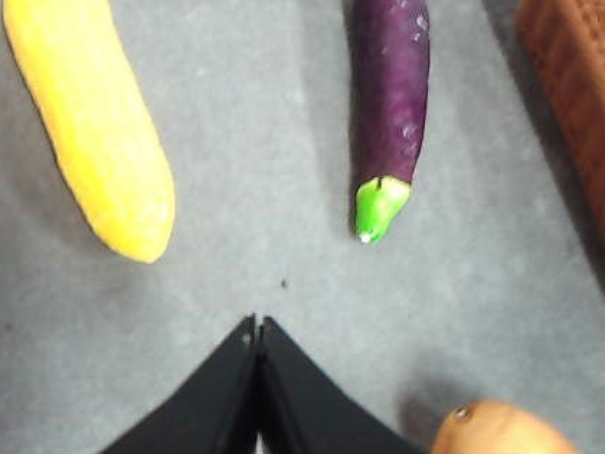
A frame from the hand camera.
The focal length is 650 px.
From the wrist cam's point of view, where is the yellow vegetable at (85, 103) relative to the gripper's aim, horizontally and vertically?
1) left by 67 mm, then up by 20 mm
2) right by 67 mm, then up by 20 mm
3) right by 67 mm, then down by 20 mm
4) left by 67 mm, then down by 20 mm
1)
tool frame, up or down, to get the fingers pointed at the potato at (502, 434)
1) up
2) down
2)
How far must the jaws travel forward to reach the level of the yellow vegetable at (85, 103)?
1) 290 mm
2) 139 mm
2)
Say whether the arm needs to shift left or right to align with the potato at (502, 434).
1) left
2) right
2)
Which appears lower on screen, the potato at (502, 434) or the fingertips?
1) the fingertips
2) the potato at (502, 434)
2)
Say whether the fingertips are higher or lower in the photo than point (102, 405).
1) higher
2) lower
1)
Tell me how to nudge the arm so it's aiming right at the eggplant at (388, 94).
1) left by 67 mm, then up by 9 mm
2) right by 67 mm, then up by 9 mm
2)
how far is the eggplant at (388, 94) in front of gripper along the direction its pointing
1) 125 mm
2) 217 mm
2)
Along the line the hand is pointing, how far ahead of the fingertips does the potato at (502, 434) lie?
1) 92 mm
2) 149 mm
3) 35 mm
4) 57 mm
1)
